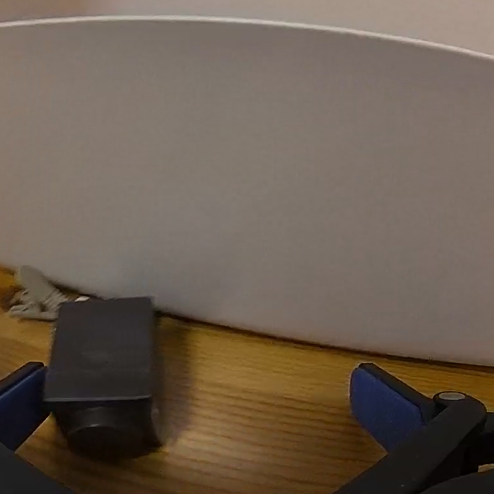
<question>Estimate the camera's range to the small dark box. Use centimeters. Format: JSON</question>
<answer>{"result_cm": 13.4}</answer>
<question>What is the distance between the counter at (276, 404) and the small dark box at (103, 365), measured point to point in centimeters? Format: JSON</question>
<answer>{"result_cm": 6.0}</answer>
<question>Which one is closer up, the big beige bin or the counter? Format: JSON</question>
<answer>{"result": "big beige bin"}</answer>
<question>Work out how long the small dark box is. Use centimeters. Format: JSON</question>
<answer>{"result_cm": 5.1}</answer>
